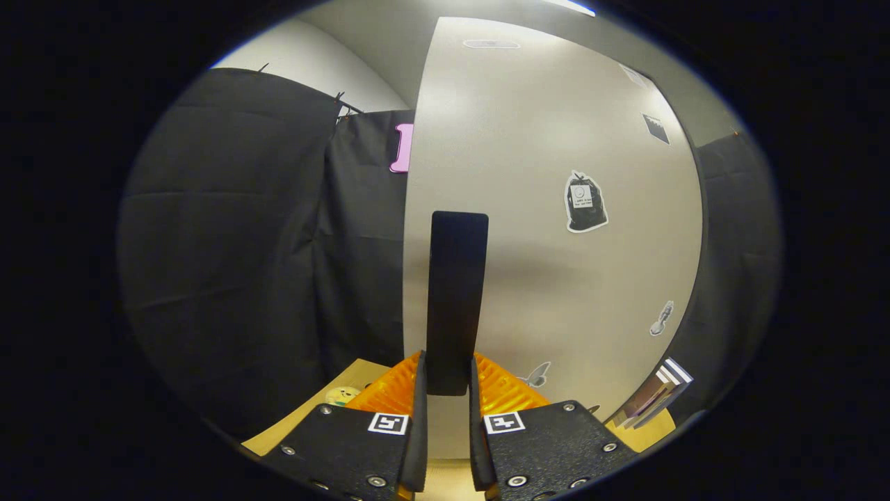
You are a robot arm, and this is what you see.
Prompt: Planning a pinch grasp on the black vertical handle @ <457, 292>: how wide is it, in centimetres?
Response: That'd be about 2.9 centimetres.

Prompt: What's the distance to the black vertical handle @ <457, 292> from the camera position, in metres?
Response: Somewhere near 0.125 metres.

